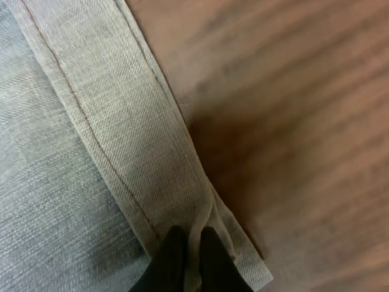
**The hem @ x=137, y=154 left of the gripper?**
yes

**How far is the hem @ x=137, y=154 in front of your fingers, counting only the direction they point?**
Still 2.3 cm.

